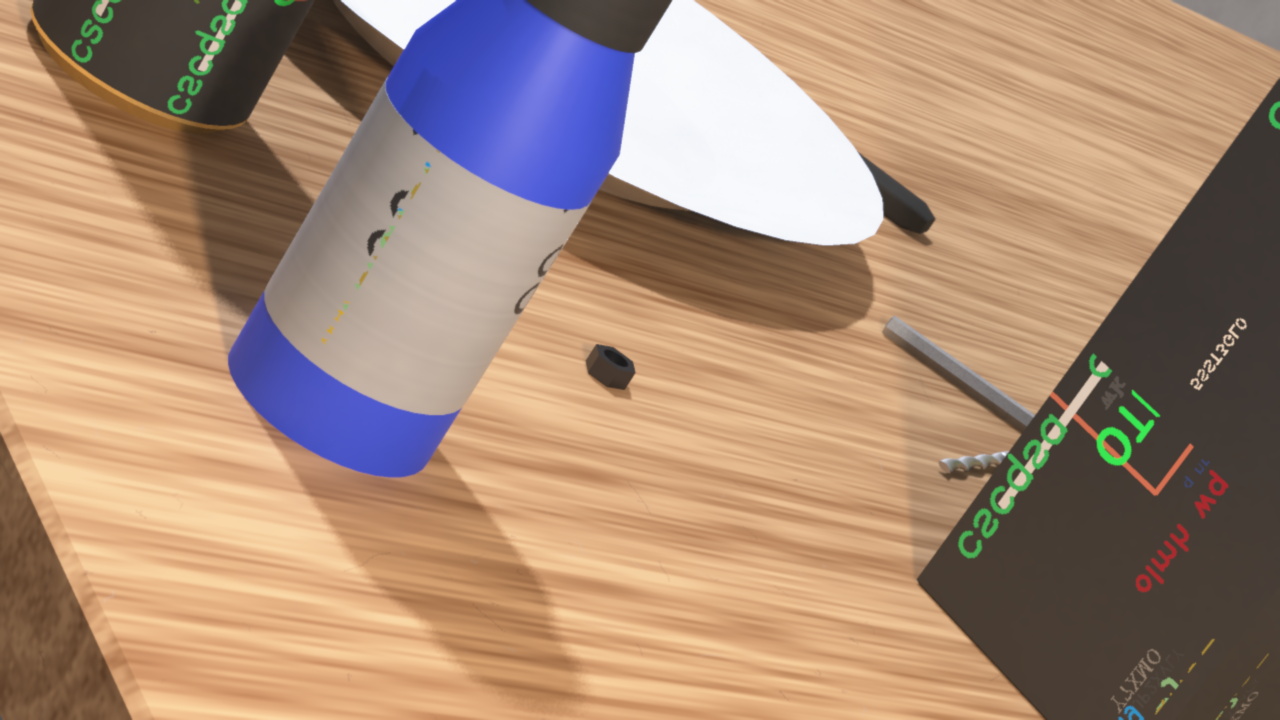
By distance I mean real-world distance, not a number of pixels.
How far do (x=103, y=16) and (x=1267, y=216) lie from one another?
0.245m

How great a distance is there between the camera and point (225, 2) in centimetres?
54.7

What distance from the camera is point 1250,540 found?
526 millimetres

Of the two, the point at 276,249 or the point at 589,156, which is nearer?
the point at 589,156

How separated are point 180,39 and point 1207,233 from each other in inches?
8.60

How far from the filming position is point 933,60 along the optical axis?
1.047m

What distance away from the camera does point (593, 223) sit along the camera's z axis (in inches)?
26.05

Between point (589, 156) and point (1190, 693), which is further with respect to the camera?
point (1190, 693)

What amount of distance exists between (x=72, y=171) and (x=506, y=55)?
115 mm

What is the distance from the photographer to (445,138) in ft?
1.484

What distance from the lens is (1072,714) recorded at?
54.9 cm

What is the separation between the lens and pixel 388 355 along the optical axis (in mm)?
467

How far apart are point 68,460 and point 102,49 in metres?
0.150

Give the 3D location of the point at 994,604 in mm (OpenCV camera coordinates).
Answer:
(77, 53, 564)

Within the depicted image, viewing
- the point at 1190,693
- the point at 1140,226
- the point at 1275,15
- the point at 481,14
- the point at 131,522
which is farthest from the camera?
the point at 1275,15

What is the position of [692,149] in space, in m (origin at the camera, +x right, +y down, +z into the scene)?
(0.015, -0.060, 0.748)

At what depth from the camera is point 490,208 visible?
0.456m
